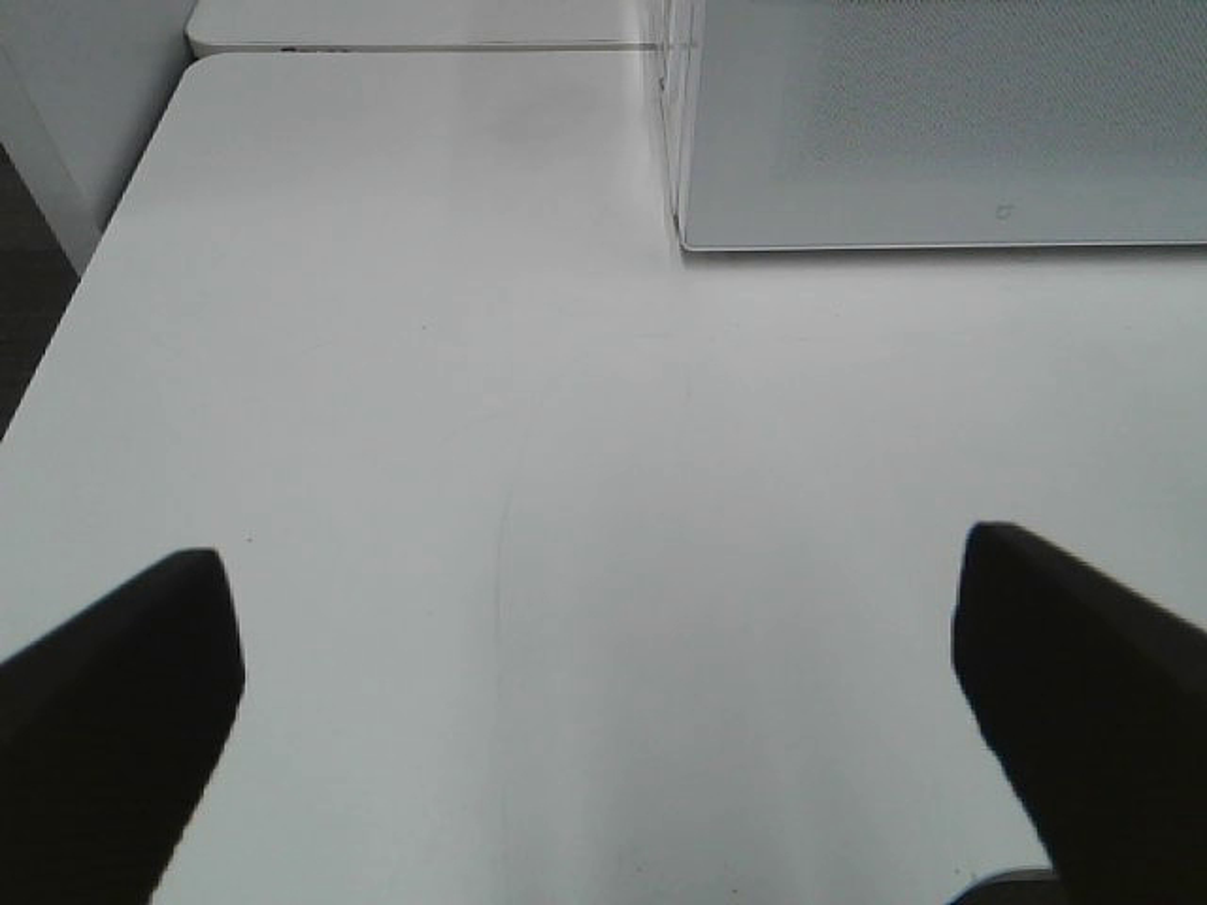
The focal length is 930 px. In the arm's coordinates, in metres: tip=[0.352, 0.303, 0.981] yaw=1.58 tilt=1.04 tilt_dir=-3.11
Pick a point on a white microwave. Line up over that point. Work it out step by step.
White microwave: at (832, 123)
Where the gripper would land: below the picture
Error right in the picture ≈ 0.114 m
Error up in the picture ≈ 0.353 m
Picture right, in the arm's axes = (cos(yaw), sin(yaw)) = (cos(1.58), sin(1.58)) = (-0.009, 1.000)
Picture up, in the arm's axes = (-sin(yaw), cos(yaw)) = (-1.000, -0.009)
Move = error right × picture right + error up × picture up = 0.114 × (-0.009, 1.000) + 0.353 × (-1.000, -0.009) = (-0.354, 0.111) m
Target = tip + move = (0.352, 0.303) + (-0.354, 0.111) = (-0.002, 0.414) m
Length of the move = √((-0.354)² + 0.111²) = 0.371 m
Lined up already (within 0.02 m)? 0.371 ≥ 0.02, so no
